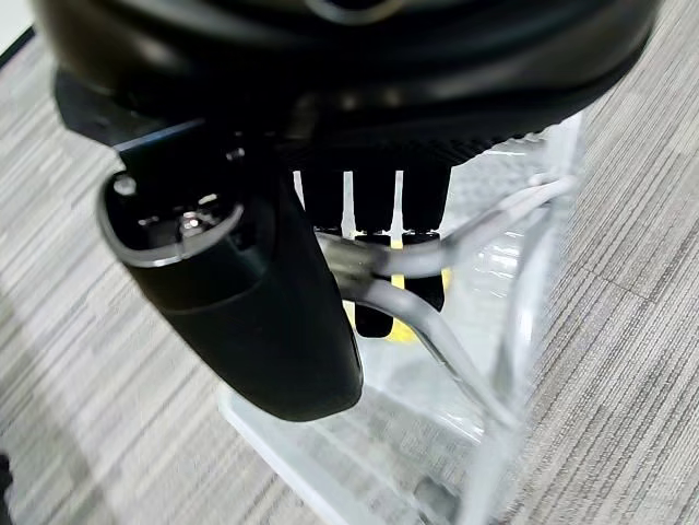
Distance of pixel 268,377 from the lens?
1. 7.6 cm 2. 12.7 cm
1. 7.6 cm

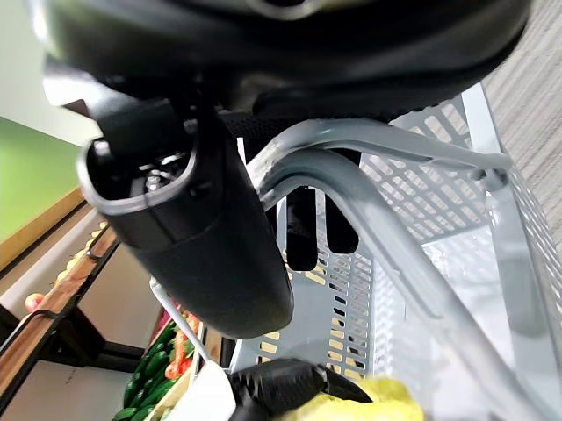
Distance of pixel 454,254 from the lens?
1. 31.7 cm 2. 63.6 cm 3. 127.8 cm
1. 31.7 cm

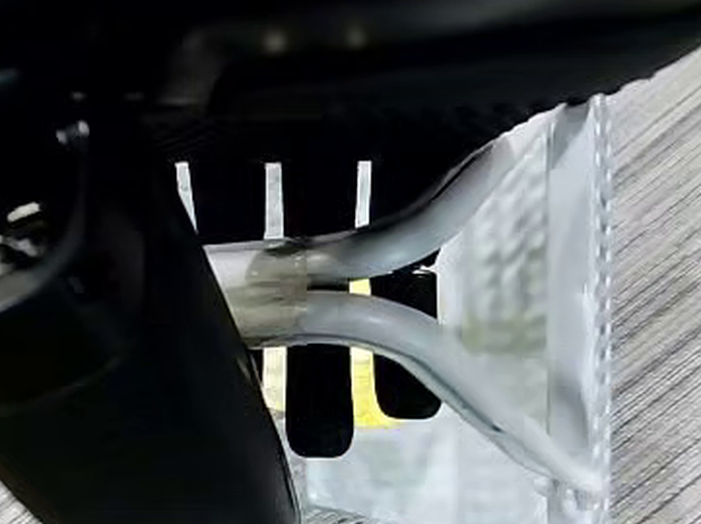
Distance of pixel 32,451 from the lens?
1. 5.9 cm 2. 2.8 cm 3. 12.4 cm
1. 5.9 cm

